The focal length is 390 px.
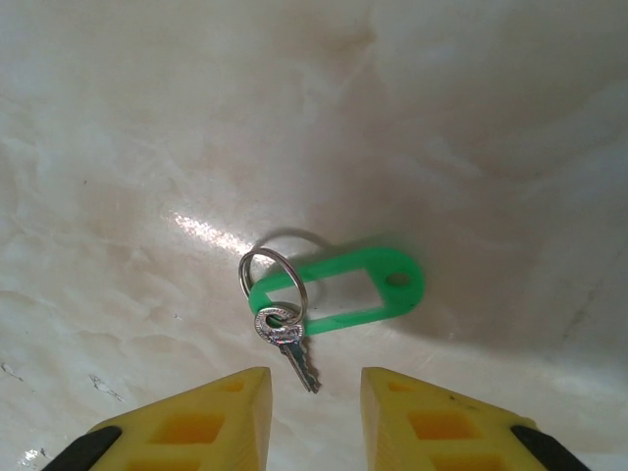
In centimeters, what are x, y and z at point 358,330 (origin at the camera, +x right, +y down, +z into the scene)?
(1.2, 2.5, 10.8)

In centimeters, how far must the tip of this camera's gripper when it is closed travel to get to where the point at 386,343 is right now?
2.5

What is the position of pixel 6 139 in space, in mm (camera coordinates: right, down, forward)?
(-93, -30, 116)

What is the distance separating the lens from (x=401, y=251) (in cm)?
9.5

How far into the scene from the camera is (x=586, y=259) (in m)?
0.08

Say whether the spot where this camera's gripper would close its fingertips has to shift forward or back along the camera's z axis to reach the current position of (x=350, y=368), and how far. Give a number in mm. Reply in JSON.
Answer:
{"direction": "forward", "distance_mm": 21}

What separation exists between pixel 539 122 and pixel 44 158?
0.13m

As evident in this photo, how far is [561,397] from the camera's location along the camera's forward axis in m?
0.10

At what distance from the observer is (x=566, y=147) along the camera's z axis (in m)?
0.08

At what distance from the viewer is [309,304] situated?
10.9 cm

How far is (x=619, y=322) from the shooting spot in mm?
87

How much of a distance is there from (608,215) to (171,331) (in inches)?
4.95

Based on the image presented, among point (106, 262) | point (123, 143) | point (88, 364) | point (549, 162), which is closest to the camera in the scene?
point (549, 162)

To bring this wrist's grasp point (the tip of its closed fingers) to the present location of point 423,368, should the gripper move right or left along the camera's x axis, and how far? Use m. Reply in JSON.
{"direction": "right", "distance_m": 0.030}

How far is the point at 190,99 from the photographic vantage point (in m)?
0.09

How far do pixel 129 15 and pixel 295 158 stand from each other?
5.2cm

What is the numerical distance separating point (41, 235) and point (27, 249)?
0.01 m

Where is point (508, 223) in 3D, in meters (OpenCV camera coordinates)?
(0.043, -0.004, 0.085)

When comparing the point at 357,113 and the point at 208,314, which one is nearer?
the point at 357,113

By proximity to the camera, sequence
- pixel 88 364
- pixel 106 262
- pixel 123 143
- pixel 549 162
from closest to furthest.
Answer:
pixel 549 162
pixel 123 143
pixel 106 262
pixel 88 364

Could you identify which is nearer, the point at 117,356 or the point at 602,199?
the point at 602,199

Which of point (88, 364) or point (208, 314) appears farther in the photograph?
point (88, 364)

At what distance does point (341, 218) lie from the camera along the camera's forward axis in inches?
3.78

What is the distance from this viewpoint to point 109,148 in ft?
0.35

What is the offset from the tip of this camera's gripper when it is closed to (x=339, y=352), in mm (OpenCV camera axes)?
(7, -2, 20)

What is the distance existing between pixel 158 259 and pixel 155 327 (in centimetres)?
2.8

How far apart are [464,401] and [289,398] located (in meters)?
0.07
